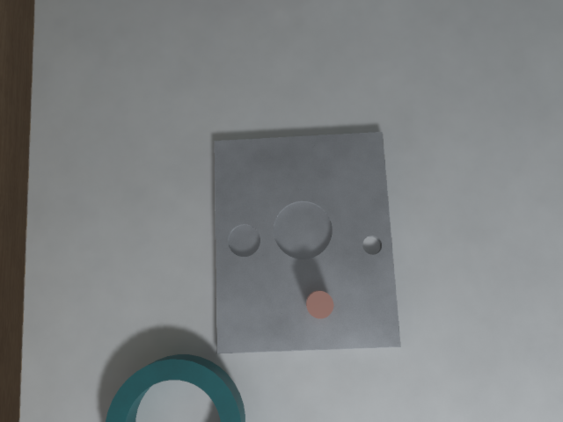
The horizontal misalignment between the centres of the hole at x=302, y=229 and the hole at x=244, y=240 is 5.1 cm.
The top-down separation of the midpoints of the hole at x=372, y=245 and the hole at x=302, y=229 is 6.0 cm.
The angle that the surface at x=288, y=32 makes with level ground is 0°.
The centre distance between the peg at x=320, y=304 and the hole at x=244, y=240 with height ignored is 8.2 cm.
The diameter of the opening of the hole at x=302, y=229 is 5.0 cm.
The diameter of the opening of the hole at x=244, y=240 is 2.8 cm.
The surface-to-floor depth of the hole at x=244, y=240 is 0.5 cm.
